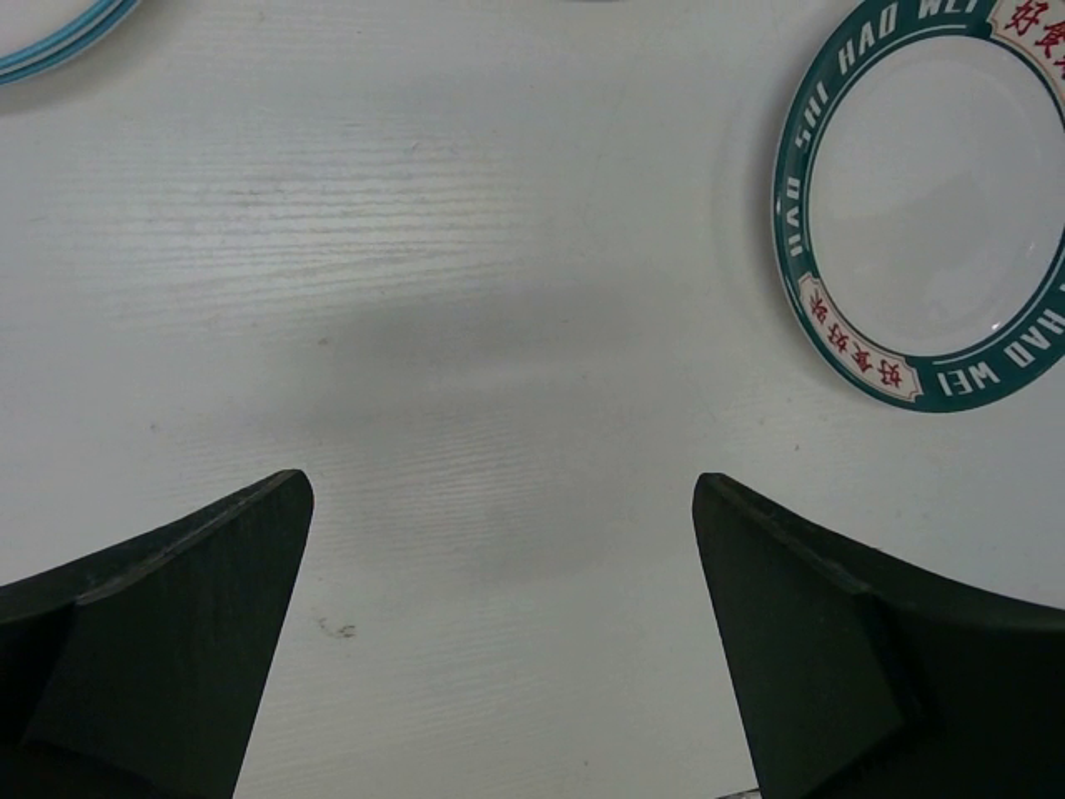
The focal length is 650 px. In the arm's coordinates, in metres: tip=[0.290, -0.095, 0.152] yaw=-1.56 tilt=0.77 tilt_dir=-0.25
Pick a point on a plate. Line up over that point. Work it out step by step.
Plate: pixel (919, 175)
Where the gripper would land: (438, 405)
Offset right in the image ~ 0.226 m
Offset up in the image ~ 0.105 m
Image right, in the arm's axes = (cos(yaw), sin(yaw)) = (cos(-1.56), sin(-1.56)) = (0.011, -1.000)
Image up, in the arm's axes = (-sin(yaw), cos(yaw)) = (1.000, 0.011)
Move = offset right * image right + offset up * image up = 0.226 * (0.011, -1.000) + 0.105 * (1.000, 0.011) = (0.107, -0.225) m
Target = tip + move = (0.290, -0.095) + (0.107, -0.225) = (0.397, -0.320) m
Length of the move = sqrt(0.107**2 + (-0.225)**2) = 0.249 m
Lined up before the move (within 0.02 m)? 0.249 >= 0.02, so no
